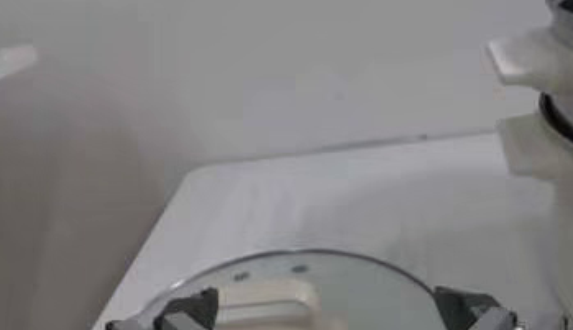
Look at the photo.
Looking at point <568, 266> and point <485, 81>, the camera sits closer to point <568, 266>.
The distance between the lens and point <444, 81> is 27 inches.
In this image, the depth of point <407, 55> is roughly 27 inches.
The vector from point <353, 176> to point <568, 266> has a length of 13 inches.
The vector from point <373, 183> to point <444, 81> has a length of 7 inches.
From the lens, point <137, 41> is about 28 inches away.
